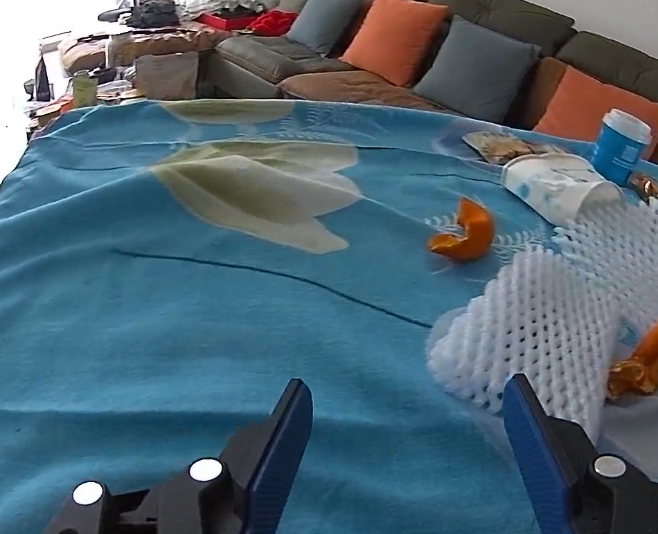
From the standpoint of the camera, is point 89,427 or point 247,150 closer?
point 89,427

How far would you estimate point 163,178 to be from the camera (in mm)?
231

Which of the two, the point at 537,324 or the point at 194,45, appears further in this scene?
the point at 194,45

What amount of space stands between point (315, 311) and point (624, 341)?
0.170m

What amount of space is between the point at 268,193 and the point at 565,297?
6.77 inches

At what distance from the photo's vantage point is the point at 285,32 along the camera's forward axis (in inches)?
83.10

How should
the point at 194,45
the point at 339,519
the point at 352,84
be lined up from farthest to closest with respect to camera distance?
the point at 194,45
the point at 352,84
the point at 339,519

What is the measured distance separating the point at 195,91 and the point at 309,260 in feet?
3.119

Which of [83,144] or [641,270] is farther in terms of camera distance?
[83,144]

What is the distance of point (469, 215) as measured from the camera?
0.795 feet

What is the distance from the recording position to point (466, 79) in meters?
1.397

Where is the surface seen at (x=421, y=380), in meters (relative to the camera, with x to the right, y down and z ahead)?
(0.036, 0.046, 0.163)

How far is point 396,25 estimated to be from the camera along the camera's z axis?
1583 millimetres

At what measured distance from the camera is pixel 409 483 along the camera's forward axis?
129mm

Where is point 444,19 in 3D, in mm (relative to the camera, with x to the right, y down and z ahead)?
(429, -1024, 1493)

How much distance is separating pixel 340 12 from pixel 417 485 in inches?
85.17

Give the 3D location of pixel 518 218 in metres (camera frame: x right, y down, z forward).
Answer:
(0.132, -0.035, 0.277)

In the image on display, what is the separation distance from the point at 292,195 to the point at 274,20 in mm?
2336

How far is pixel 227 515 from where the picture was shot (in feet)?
0.218

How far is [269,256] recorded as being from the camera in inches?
8.43

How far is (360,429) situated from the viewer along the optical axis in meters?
0.144

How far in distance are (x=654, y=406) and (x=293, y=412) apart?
0.582 ft

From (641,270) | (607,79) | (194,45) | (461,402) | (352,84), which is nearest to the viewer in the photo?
(461,402)
